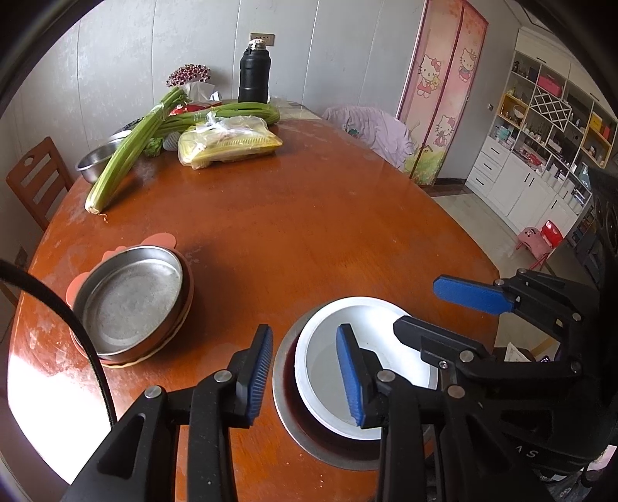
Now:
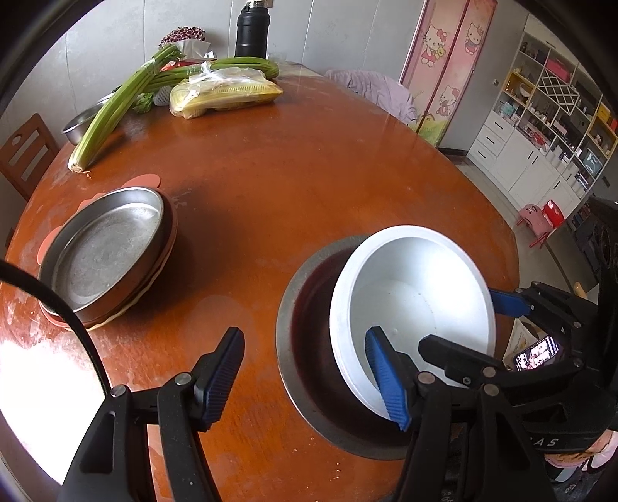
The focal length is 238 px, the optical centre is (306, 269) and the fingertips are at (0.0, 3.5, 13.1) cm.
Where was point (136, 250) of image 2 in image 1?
[159, 303]
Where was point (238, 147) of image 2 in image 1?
[242, 203]
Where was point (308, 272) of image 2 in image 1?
[300, 324]
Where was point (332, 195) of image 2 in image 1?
[323, 252]
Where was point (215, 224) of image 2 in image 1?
[223, 281]
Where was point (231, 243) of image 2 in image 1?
[237, 298]
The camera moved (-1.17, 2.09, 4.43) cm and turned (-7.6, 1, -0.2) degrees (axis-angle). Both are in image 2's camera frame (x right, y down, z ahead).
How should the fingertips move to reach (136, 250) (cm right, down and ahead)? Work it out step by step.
Match in image 1: (159, 303)
Lens distortion: too large to triangulate
Depth by eye ≈ 15.1 cm
Right of the camera ≈ -13.4 cm
Down from the camera ≈ -1.6 cm
From the fingertips = (right, down, depth) - fingertips = (-13.4, -1.6, 15.1) - (0.0, 3.5, 13.1) = (-13.4, -5.1, 2.0) cm
Between the fingers? no
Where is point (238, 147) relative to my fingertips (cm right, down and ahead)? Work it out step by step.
Match in image 1: (242, 203)
Lens distortion: too large to triangulate
Depth by eye ≈ 28.3 cm
Right of the camera ≈ -9.3 cm
Down from the camera ≈ -16.6 cm
From the fingertips = (right, down, depth) - fingertips = (-9.3, -16.6, 28.3) - (0.0, 3.5, 13.1) = (-9.3, -20.1, 15.2) cm
Between the fingers? no
